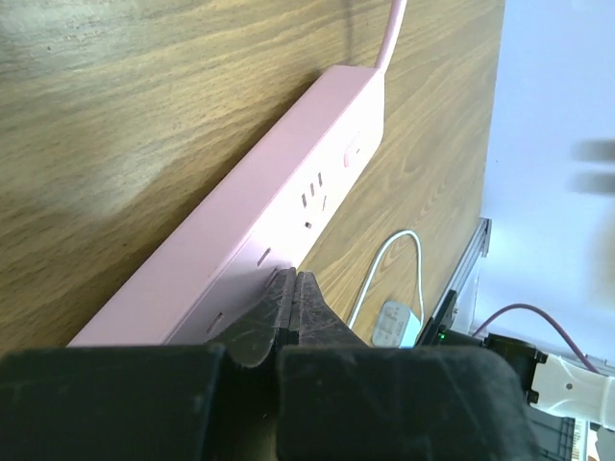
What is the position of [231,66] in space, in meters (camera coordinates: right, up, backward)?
(-0.030, 0.064, -0.141)

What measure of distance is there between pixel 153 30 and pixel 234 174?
5.2cm

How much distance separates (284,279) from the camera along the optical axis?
13.1 cm

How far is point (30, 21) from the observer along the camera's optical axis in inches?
3.48

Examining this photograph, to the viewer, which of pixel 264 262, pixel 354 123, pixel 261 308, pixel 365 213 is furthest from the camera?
pixel 365 213

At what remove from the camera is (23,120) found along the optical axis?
0.091 meters

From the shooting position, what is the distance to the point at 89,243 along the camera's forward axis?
0.111m

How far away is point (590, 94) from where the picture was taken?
540 mm

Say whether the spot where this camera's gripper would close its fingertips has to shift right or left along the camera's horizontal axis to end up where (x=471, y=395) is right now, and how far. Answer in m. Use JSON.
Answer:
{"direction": "right", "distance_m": 0.020}

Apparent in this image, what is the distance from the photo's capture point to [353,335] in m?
0.084

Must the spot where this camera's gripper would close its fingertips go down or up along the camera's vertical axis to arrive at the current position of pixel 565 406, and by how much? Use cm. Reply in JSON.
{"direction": "down", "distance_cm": 16.8}

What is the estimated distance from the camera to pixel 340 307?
0.268 metres

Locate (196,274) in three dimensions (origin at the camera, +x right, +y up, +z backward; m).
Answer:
(-0.034, -0.011, -0.112)

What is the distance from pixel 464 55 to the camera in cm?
39.8

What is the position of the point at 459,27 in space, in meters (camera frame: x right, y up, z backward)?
(0.147, 0.205, -0.366)

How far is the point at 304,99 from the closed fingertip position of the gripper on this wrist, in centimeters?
7.8

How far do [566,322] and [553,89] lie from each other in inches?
18.70

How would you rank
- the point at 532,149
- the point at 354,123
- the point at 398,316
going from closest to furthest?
the point at 354,123
the point at 398,316
the point at 532,149

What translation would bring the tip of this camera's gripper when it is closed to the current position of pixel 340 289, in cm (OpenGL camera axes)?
(2.7, -2.1, -11.2)

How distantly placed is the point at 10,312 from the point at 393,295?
311mm

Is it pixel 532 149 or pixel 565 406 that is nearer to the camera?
pixel 565 406

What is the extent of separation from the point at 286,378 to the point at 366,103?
0.514ft

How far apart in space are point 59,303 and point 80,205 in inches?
1.15

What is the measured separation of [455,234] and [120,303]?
0.505 meters

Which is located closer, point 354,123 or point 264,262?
point 264,262

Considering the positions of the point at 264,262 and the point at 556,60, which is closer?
the point at 264,262

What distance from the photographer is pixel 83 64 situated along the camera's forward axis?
0.326ft
